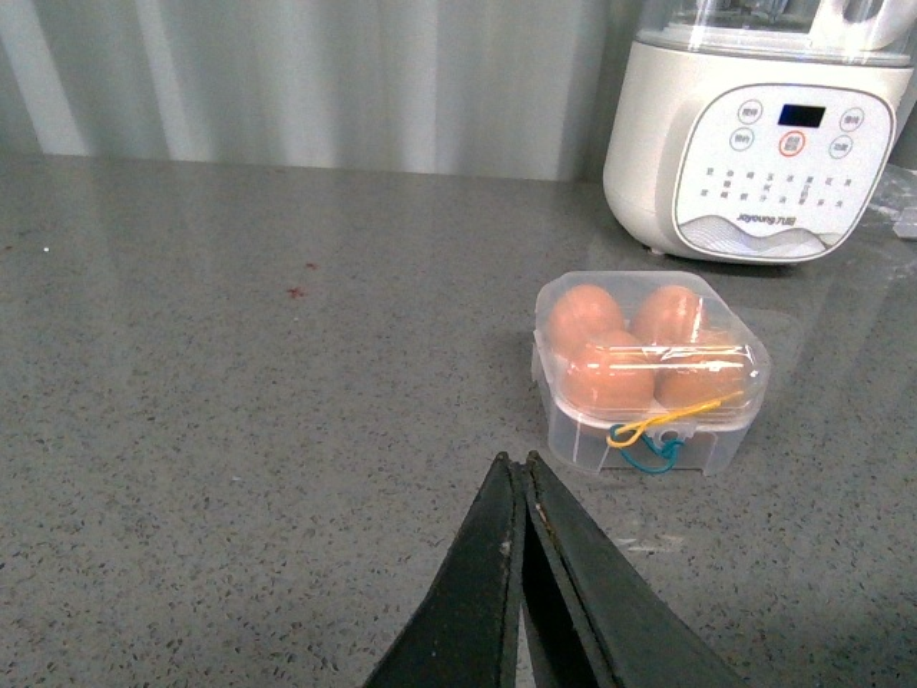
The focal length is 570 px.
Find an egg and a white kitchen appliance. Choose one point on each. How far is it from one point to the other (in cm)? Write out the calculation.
Egg: at (588, 311), depth ≈ 28.8 cm
White kitchen appliance: at (752, 136), depth ≈ 41.5 cm
Difference in the image plane ≈ 20.4 cm
Depth difference = 41.5 − 28.8 = 12.7 cm
Distance = √(difference in the image plane² + depth difference²) = √(20.4² + 12.7²) = 24.0 cm
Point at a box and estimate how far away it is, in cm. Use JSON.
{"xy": [651, 376], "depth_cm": 25.0}
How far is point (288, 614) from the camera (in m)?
0.20
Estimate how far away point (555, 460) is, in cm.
27.6
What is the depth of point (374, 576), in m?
0.21
